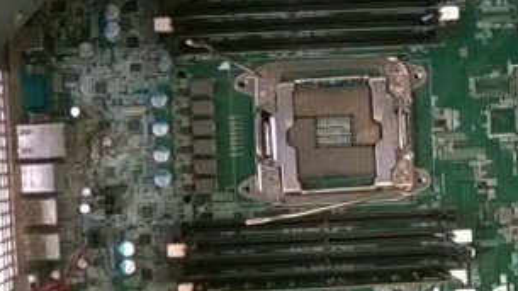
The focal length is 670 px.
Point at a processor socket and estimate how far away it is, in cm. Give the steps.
Location: (333, 118)
Opposite edges: (257, 135), (414, 127)
Span in the image = √((414 − 257)² + (135 − 127)²) = 157 px
Actual span ≈ 8.2 cm
Distance from the camera = focal length × actual span ÷ span in the image = 670 × 8.2 ÷ 157 = 35.0 cm
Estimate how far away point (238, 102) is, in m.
0.35
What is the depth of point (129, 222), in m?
0.36
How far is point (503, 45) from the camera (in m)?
0.36
